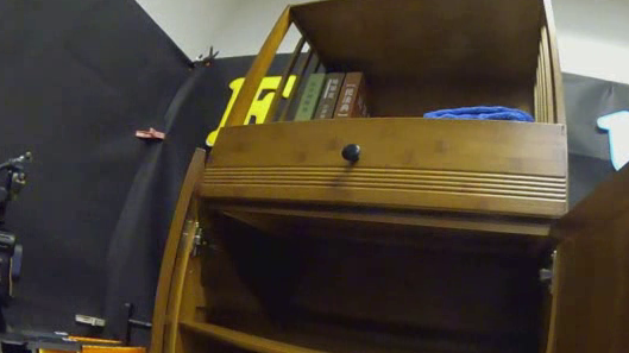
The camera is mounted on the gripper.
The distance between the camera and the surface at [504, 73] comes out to 85 cm.
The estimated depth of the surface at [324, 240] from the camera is 79 cm.
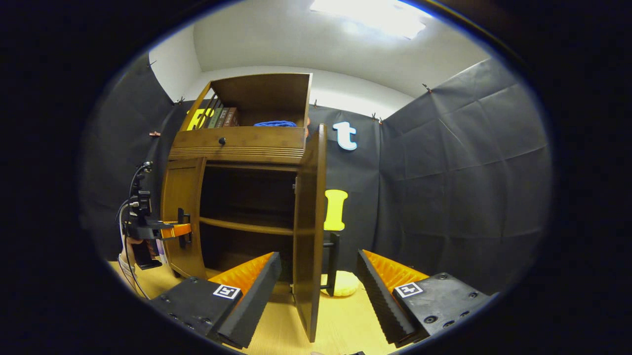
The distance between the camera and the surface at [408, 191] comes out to 84 cm.
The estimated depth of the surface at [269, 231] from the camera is 43 cm.
